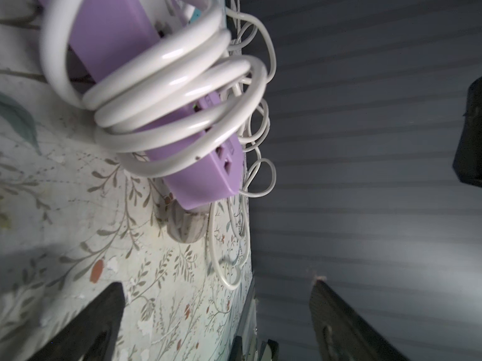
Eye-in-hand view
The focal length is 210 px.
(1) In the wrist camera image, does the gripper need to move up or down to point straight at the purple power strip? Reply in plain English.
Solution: Up.
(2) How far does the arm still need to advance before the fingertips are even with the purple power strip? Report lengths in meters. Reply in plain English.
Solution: It's 0.025 m.
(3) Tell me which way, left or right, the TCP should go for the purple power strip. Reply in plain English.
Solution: The answer is left.
